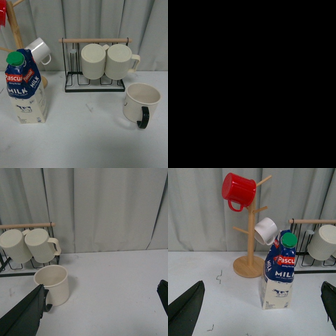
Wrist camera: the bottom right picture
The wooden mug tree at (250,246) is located 38.1 centimetres from the end effector's fingertips.
